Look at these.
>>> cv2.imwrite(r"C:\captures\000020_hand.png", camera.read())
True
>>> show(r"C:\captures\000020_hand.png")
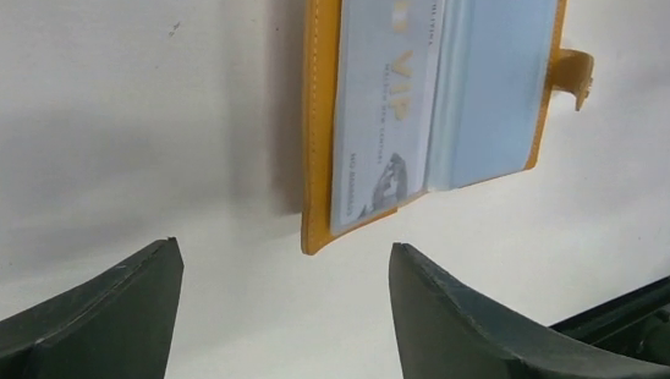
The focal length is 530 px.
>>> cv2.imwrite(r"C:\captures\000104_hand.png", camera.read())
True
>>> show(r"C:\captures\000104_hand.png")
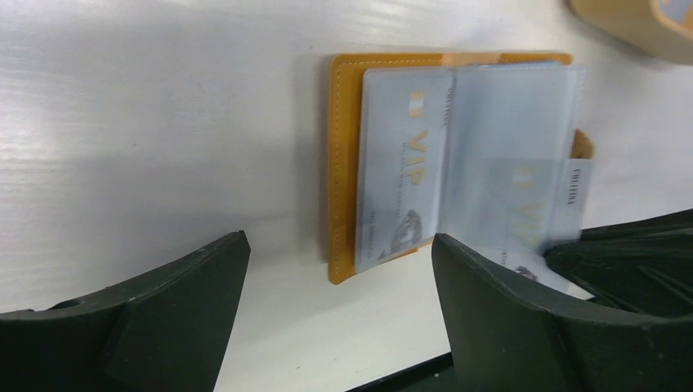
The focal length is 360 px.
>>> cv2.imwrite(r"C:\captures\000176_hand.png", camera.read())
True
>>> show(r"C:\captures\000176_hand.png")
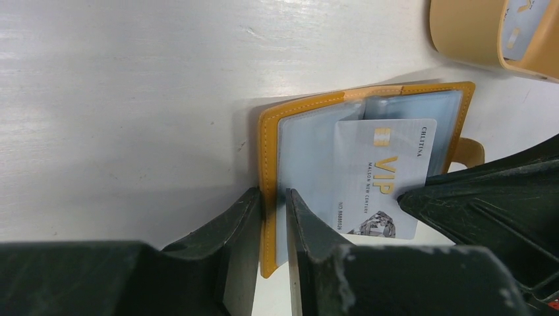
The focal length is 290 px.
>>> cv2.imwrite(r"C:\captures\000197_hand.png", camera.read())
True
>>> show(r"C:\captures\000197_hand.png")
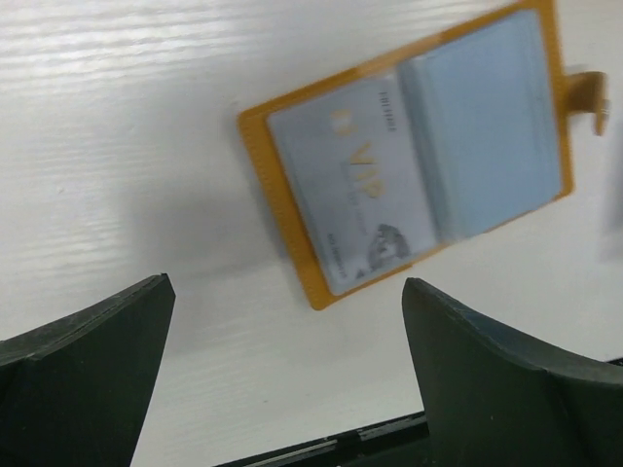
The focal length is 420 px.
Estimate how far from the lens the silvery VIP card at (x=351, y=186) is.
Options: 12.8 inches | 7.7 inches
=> 7.7 inches
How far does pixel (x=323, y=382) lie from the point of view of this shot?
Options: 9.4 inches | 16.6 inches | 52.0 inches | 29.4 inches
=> 9.4 inches
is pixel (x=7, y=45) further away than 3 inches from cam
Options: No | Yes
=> Yes
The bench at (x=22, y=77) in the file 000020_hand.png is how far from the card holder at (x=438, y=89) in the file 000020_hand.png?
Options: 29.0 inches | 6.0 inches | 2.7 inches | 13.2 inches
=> 6.0 inches
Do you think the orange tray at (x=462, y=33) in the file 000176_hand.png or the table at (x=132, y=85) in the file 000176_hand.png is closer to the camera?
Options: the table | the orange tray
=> the table
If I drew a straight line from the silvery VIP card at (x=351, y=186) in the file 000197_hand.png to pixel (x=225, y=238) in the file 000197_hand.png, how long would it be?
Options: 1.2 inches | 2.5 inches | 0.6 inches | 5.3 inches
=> 2.5 inches
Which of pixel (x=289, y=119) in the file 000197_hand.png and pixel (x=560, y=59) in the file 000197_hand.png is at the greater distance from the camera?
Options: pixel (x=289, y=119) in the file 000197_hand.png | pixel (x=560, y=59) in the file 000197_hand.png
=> pixel (x=560, y=59) in the file 000197_hand.png
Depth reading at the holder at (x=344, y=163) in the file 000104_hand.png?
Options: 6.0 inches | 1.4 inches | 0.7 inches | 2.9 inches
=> 6.0 inches
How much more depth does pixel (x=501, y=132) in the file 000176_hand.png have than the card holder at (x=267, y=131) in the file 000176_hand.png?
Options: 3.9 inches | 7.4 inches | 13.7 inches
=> 7.4 inches
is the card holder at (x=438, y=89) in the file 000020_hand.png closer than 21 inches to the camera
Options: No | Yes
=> Yes
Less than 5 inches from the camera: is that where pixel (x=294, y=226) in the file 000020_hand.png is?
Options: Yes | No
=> No
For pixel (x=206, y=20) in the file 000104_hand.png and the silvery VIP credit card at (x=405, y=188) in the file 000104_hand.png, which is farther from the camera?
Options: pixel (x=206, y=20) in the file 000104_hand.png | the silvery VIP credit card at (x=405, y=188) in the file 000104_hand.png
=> the silvery VIP credit card at (x=405, y=188) in the file 000104_hand.png
